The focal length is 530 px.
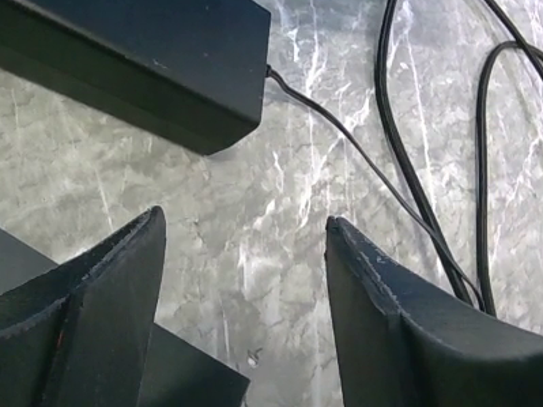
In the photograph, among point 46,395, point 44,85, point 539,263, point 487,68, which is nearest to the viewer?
point 46,395

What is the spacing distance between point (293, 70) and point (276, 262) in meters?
0.10

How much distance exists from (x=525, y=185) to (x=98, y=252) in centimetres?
40.6

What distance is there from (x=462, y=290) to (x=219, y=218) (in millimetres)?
178

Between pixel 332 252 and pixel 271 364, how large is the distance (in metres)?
0.09

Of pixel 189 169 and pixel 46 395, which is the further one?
pixel 189 169

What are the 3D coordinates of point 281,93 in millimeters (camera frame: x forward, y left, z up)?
(263, -5, 55)

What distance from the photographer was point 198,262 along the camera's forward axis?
206mm

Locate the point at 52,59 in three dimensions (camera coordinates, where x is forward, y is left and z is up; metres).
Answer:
(0.165, 0.070, 0.046)

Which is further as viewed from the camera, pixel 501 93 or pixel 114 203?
pixel 501 93

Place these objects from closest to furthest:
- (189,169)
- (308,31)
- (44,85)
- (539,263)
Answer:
(44,85)
(189,169)
(308,31)
(539,263)

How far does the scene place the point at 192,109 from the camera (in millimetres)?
188

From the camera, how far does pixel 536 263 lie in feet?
1.34

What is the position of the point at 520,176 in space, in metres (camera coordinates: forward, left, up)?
(0.432, -0.202, 0.022)

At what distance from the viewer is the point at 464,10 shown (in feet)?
1.49

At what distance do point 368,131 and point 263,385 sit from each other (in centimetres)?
15.7

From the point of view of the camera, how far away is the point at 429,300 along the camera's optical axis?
9.0 centimetres

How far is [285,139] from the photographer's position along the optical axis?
0.26 meters

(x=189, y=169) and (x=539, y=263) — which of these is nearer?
(x=189, y=169)

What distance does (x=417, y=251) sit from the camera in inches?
12.03

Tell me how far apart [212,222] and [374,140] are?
0.13m

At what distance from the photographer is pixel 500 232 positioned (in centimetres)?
38.1

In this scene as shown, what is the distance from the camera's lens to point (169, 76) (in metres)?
0.17
